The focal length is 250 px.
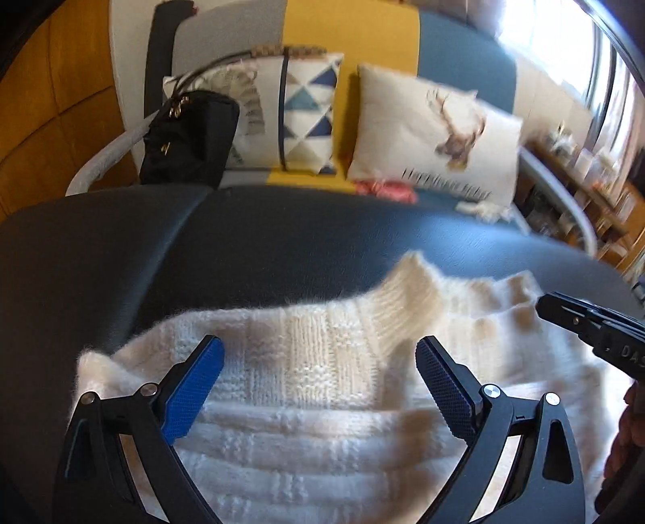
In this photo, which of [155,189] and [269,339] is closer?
[269,339]

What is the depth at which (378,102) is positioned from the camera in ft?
1.584

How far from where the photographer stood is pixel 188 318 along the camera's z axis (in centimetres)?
12.4

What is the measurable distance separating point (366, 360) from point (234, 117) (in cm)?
56.0

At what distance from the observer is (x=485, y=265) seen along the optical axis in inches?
7.03

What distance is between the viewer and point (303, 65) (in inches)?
16.75

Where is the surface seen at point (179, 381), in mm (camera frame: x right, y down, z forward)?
(-49, 40, 71)

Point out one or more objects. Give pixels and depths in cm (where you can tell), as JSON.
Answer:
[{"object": "sofa", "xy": [374, 36]}, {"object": "white knitted sweater", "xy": [315, 387], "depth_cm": 9.9}, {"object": "black bag", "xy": [189, 136], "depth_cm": 43.6}]

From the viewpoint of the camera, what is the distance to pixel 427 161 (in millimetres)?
519

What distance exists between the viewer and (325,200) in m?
0.217

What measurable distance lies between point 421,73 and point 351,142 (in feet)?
1.001

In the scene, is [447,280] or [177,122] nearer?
[447,280]

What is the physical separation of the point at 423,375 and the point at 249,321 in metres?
0.089

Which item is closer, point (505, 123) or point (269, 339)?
point (269, 339)

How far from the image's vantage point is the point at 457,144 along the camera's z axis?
0.483 meters

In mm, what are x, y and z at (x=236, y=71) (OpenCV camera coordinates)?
(-201, -481, 440)

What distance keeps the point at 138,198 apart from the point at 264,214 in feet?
0.538

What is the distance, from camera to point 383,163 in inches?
21.44
